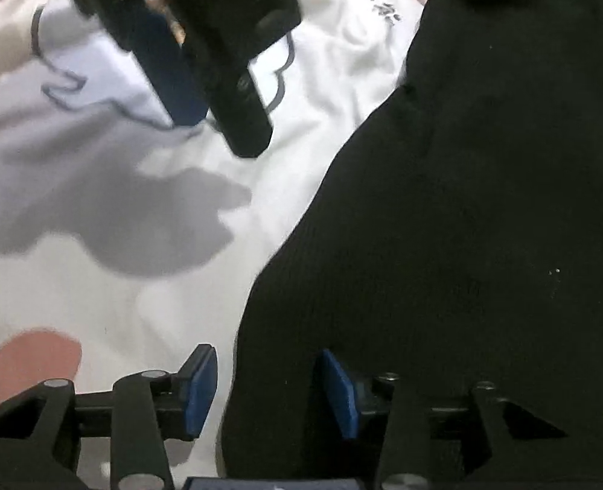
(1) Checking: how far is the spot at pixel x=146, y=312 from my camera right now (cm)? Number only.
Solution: 17.8
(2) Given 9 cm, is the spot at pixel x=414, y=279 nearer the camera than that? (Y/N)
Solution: N
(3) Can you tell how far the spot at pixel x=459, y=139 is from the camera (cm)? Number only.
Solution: 22.4
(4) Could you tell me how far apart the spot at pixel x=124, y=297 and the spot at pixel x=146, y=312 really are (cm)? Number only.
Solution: 1.2
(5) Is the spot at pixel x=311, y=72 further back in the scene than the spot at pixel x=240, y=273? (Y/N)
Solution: Y
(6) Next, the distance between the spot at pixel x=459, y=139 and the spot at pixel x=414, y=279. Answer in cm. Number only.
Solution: 8.4
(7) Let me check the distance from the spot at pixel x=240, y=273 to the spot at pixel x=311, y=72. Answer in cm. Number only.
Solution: 11.9
